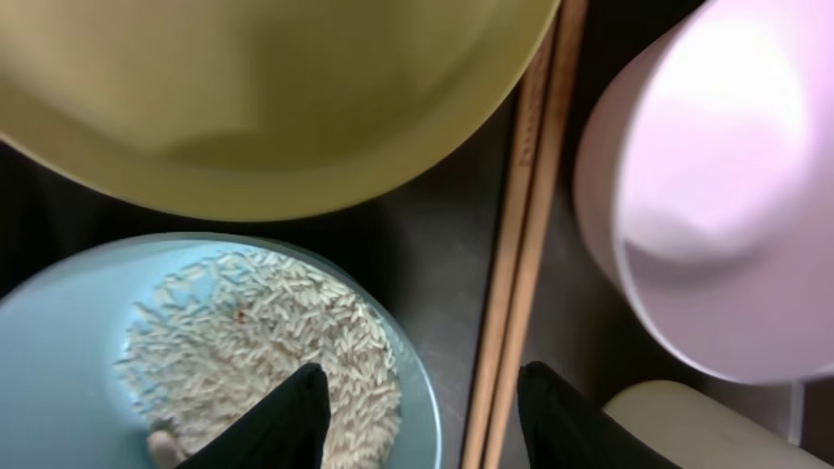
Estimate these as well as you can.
Question: How far does the hand need to go straight ahead to be even with the light blue bowl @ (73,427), in centimetres?
Answer: 1.6 centimeters

Question: Which way, and how far, should the hand shift sideways to be centered on the light blue bowl, in centimetres?
Answer: left 10.2 centimeters

